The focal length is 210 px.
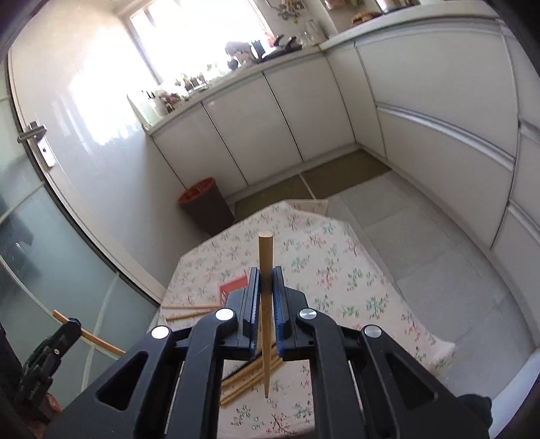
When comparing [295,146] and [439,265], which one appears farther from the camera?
[295,146]

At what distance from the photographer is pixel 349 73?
0.816 meters

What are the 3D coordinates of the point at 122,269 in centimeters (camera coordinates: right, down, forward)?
(-44.6, 14.4, 52.2)

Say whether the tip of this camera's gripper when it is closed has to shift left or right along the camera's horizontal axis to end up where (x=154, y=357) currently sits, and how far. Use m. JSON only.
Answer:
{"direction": "left", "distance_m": 0.039}

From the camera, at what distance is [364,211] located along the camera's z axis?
894 mm

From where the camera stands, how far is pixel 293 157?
1.324 meters

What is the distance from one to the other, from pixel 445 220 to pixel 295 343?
36.28 inches

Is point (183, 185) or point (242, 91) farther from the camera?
point (183, 185)

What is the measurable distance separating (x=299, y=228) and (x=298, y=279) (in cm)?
17.5

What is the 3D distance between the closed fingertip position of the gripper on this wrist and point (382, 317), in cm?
31.2

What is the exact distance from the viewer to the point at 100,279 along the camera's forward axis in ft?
1.439

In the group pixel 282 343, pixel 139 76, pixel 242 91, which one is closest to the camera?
pixel 282 343

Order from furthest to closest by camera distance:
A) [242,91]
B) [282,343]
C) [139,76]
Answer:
[139,76], [242,91], [282,343]

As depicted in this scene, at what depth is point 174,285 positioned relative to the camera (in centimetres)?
65.6

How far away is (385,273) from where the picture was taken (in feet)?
2.072

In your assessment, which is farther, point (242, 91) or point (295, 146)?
point (295, 146)

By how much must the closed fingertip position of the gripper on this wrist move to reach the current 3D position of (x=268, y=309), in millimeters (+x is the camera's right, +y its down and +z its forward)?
(0, 18, -5)

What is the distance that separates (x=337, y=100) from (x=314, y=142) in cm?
32.9

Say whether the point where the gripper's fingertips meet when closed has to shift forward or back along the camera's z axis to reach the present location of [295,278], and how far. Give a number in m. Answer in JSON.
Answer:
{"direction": "forward", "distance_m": 0.346}

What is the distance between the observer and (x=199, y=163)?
1277 millimetres

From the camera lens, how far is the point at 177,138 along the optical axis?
3.797ft

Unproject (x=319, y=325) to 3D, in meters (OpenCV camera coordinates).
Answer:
(0.020, 0.038, 0.070)

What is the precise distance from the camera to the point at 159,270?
83.9cm

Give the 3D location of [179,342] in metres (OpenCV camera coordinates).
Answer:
(-0.034, 0.047, 0.067)

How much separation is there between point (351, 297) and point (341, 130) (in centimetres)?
118.2

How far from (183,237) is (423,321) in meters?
1.200

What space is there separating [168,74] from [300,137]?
136.5 centimetres
